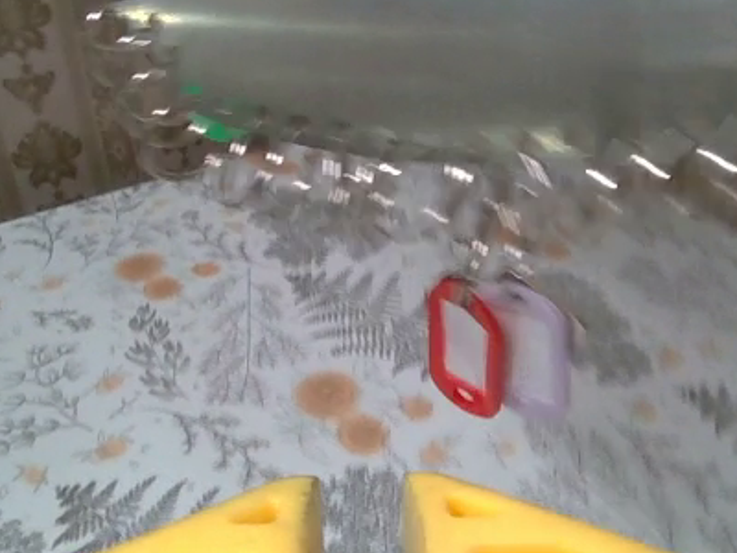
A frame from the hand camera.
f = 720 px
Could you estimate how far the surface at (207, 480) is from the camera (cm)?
From the lens, the surface at (207, 480) is about 40.4 cm away.
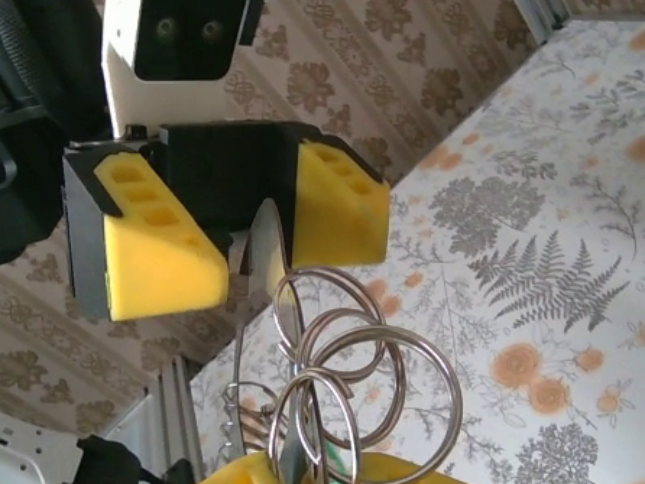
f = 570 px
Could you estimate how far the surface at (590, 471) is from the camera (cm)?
From the lens, the surface at (590, 471) is about 35.6 cm away.
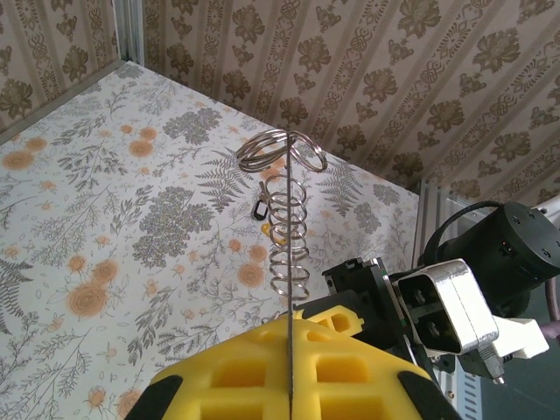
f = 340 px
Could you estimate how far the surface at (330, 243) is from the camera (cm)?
From the lens, the surface at (330, 243) is about 59.8 cm away.
